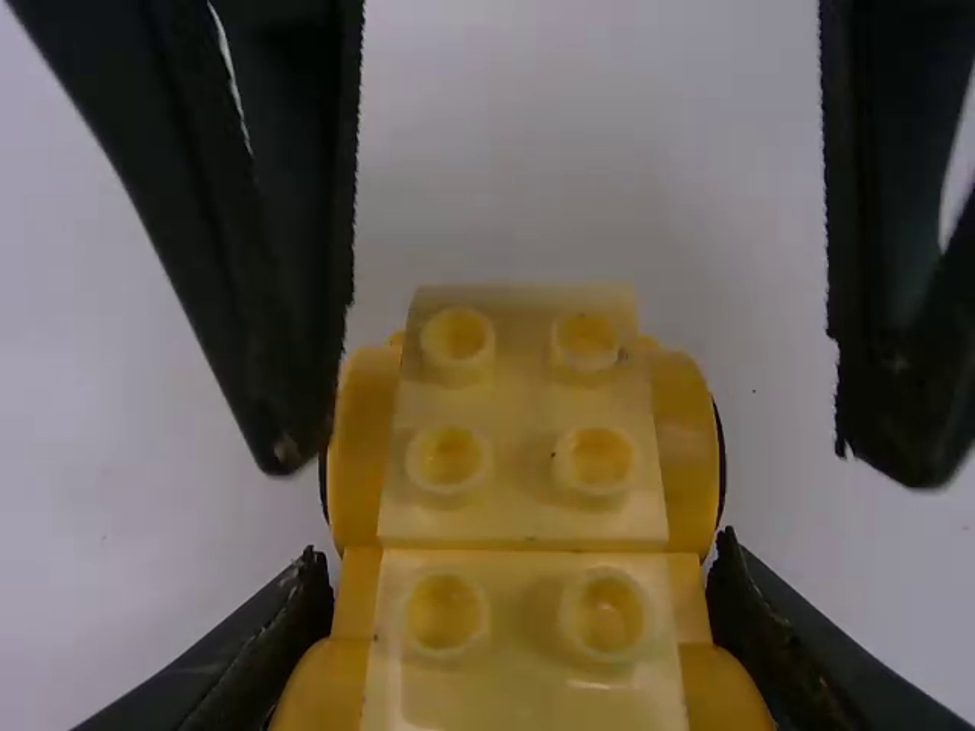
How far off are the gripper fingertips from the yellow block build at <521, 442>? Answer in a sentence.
The yellow block build at <521, 442> sits 3.5 cm from the gripper's fingertips.
